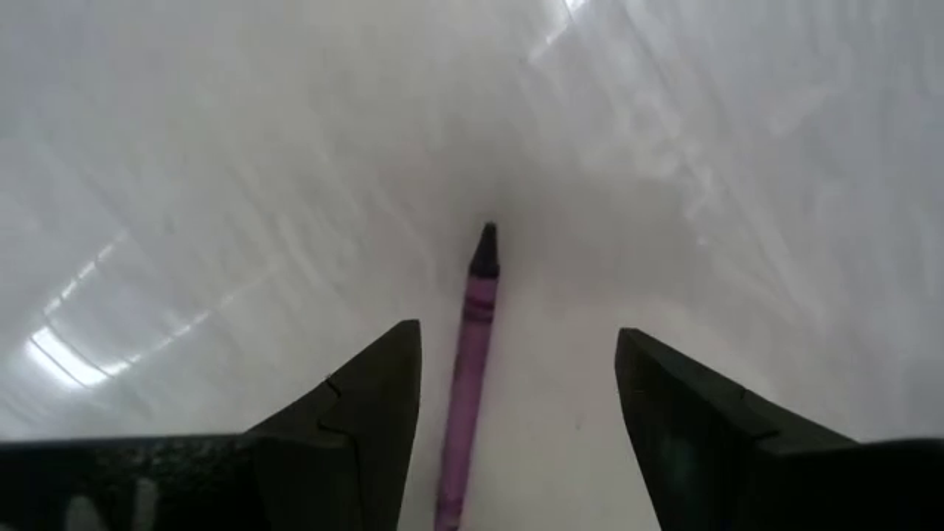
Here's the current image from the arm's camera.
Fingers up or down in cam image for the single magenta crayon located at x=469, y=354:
Down.
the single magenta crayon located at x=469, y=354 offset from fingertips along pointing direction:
1.5 centimeters.
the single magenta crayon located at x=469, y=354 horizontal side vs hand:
Left.
